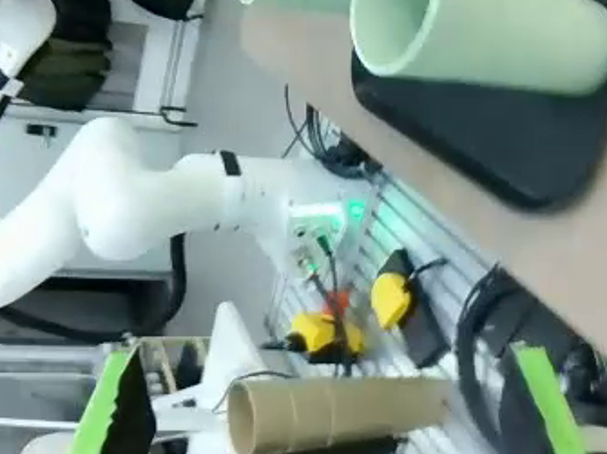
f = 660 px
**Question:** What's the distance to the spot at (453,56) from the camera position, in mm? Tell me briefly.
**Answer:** The z-distance from the camera to the spot at (453,56) is 333 millimetres.

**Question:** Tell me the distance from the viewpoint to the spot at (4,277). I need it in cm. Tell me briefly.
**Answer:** Looking through the camera, the spot at (4,277) is about 82.9 centimetres away.

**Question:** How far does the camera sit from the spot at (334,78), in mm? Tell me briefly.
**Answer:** The distance from the camera to the spot at (334,78) is 739 millimetres.

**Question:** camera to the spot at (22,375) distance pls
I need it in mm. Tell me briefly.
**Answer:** From where the picture was taken, the spot at (22,375) is about 3531 millimetres away.

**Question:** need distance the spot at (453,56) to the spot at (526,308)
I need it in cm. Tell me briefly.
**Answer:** The 3D distance between the spot at (453,56) and the spot at (526,308) comes to 37.9 centimetres.

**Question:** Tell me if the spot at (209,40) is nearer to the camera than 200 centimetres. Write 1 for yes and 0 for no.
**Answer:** 0

